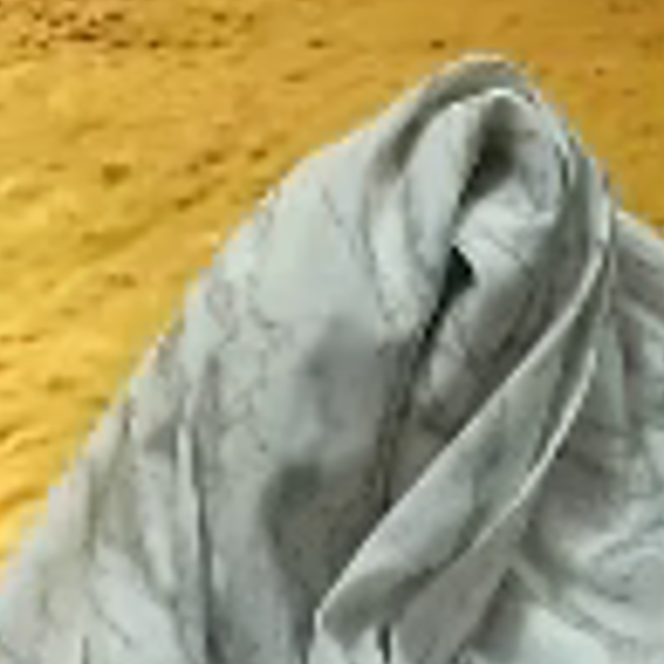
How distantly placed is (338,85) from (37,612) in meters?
0.195

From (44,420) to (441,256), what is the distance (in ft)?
0.384

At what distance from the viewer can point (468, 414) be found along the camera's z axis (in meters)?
0.408

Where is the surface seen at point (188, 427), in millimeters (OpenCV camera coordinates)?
(-35, 23, 403)

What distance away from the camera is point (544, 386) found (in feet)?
1.358

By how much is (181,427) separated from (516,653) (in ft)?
0.359

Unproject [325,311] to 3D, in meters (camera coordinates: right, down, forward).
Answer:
(-0.002, -0.005, 0.390)

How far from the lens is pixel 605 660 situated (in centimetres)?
41.9

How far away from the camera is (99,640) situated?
39.0cm

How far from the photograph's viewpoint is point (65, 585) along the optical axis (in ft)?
1.322

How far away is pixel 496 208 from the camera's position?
15.70 inches

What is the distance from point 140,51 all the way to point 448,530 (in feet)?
0.549

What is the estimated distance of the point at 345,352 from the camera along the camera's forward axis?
1.277 ft

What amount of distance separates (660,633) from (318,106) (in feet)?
0.621

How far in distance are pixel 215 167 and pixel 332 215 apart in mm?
91

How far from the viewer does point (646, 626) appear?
418mm

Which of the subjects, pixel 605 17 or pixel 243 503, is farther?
pixel 605 17

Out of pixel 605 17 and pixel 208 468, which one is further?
pixel 605 17

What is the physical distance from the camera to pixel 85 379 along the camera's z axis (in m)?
0.443

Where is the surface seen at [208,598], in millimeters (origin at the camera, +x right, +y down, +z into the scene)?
(-30, 64, 392)
